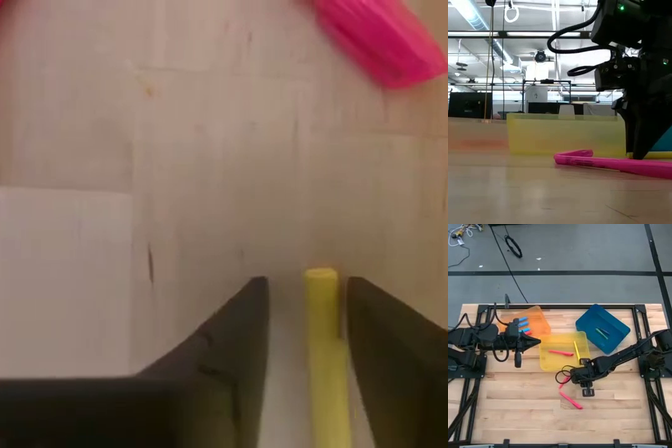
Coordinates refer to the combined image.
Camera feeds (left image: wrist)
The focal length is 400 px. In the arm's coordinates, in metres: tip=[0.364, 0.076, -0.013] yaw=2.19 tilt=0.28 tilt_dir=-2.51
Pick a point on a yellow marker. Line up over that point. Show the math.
Yellow marker: at (322, 342)
Going straight down, the gripper lands at: (310, 294)
Gap right in the image ≈ 0.003 m
Gap up in the image ≈ -0.013 m
Image right, in the arm's axes = (cos(yaw), sin(yaw)) = (cos(2.19), sin(2.19)) = (-0.580, 0.814)
Image up, in the arm's axes = (-sin(yaw), cos(yaw)) = (-0.814, -0.580)
Move = gap right · image right + gap up · image up = 0.003 · (-0.580, 0.814) + (-0.013) · (-0.814, -0.580) = (0.009, 0.010) m
Goal = tip + move = (0.364, 0.076) + (0.009, 0.010) = (0.373, 0.086) m
Distance to move = √(0.009² + 0.010²) = 0.013 m
Already lined up (within 0.02 m)? 0.013 < 0.02, so yes
